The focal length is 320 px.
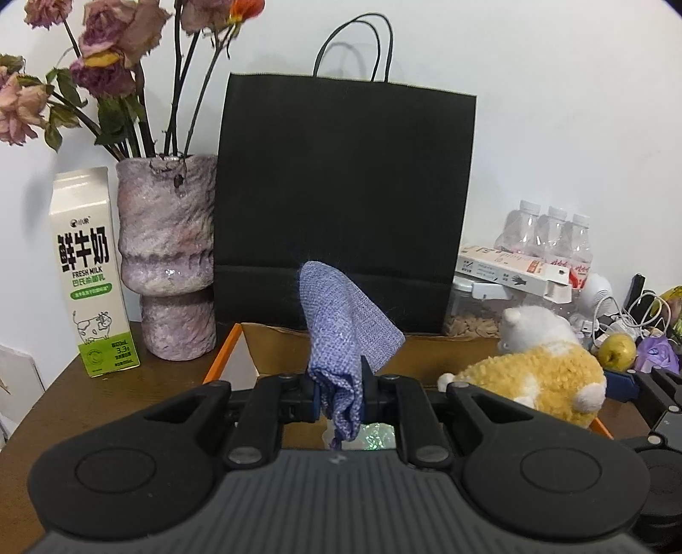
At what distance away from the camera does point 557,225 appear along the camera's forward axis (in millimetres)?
411

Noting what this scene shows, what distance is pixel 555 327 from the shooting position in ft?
0.591

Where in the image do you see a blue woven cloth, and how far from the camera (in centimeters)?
(345, 328), 12.4 centimeters

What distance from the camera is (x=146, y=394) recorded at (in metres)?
0.284

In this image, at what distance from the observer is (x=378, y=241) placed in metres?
0.312

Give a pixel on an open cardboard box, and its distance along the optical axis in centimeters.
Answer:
(426,354), 33.3 centimeters

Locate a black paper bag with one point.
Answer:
[345,205]

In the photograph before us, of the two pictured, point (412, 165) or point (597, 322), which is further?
point (597, 322)

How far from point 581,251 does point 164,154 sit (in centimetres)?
59.2

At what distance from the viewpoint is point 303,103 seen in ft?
0.874

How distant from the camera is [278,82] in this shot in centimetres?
25.8

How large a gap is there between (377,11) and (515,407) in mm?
469

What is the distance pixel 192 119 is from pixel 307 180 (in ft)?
0.686

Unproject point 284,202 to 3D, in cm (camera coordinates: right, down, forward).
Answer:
(-5.3, -7.8, 29.6)

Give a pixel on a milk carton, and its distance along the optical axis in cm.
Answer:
[92, 273], 25.8 cm

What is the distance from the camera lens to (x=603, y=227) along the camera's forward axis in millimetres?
439

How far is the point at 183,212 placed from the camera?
286 millimetres

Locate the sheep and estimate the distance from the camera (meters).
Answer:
(541, 371), 0.144 meters

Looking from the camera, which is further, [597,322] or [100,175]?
[597,322]

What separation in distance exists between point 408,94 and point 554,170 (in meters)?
0.312

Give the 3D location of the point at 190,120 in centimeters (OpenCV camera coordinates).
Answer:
(-19.6, -21.6, 34.7)
